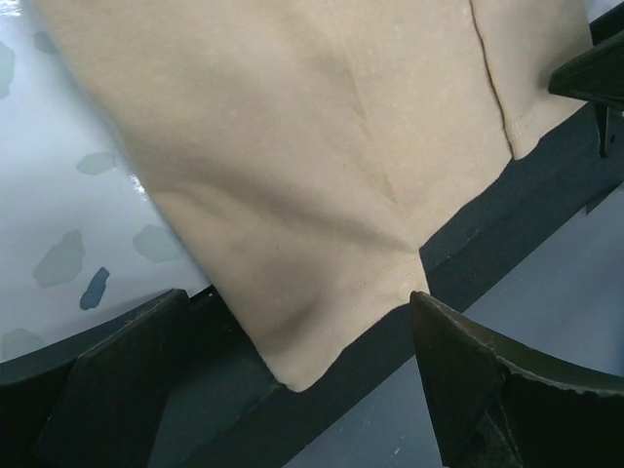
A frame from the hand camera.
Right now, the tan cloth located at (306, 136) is 0.065 meters from the gripper tips.
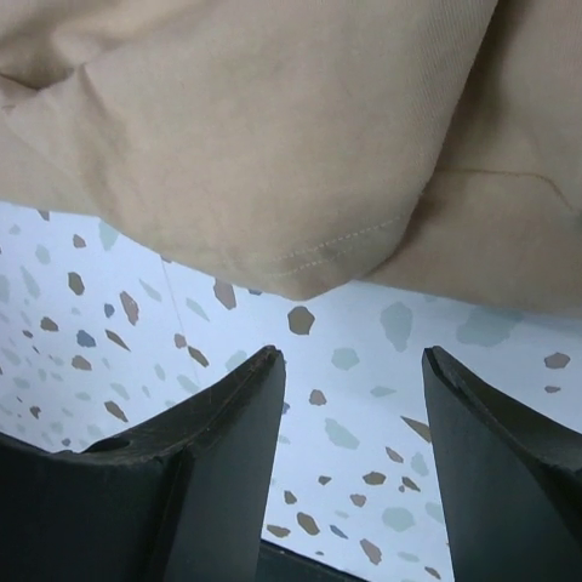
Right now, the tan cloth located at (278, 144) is 0.066 meters from the gripper tips.
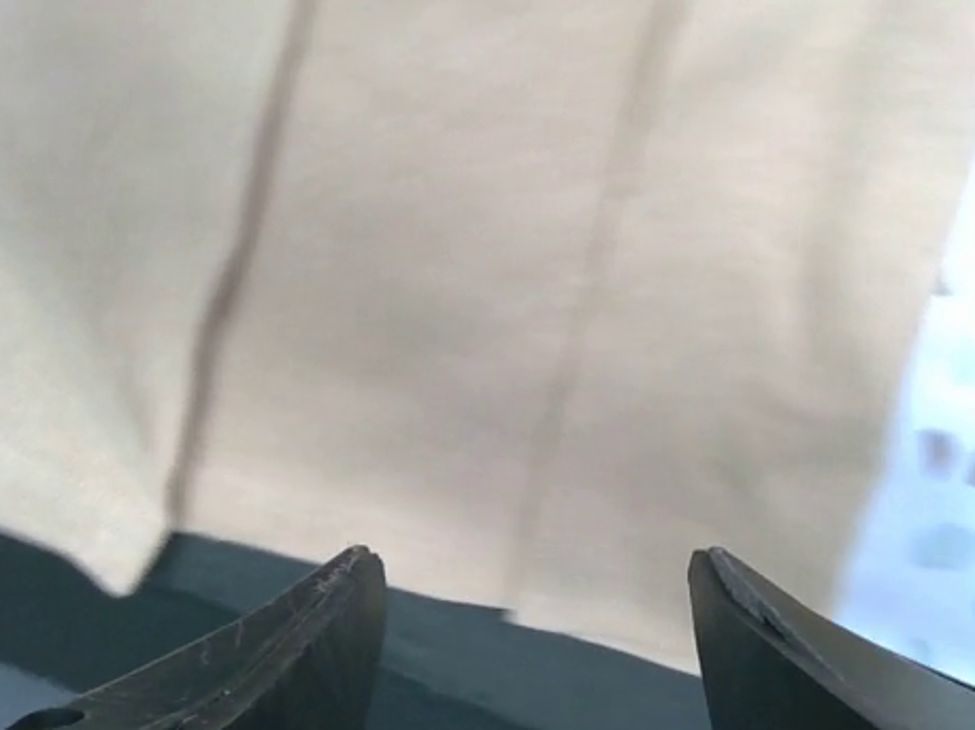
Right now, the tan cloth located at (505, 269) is 0.090 meters from the gripper tips.
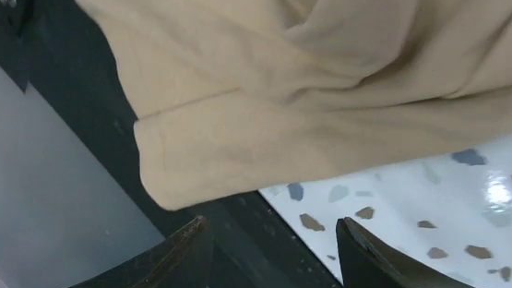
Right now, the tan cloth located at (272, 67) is 0.109 meters from the gripper tips.
